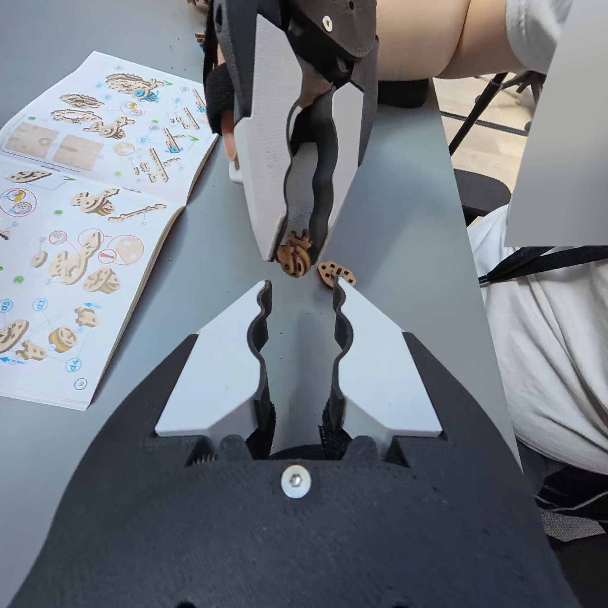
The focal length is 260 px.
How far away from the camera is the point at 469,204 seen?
45.1 centimetres

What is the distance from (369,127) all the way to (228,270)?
13.3cm

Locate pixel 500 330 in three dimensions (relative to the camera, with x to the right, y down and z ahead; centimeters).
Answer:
(21.2, 2.9, 27.5)

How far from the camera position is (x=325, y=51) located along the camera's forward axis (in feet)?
0.44

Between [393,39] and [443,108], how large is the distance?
1926 millimetres

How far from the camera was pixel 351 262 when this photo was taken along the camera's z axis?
21.4 cm

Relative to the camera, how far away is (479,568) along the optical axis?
4.0 centimetres

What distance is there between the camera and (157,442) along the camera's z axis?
6.1cm

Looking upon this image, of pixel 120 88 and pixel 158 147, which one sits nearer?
pixel 158 147

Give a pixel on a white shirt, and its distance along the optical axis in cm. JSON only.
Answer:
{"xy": [542, 345], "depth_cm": 24.7}

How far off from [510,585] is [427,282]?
0.679 ft

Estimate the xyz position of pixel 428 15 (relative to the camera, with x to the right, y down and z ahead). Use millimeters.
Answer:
(127, -294, 261)

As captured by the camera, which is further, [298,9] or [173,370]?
[298,9]

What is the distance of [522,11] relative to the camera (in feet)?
0.79

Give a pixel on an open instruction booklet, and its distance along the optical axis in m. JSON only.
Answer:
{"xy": [92, 197], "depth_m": 0.181}

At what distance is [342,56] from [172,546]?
20.2 centimetres

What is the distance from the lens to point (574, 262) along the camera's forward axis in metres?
0.22

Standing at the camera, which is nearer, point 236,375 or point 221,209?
point 236,375

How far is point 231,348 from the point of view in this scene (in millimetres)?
87
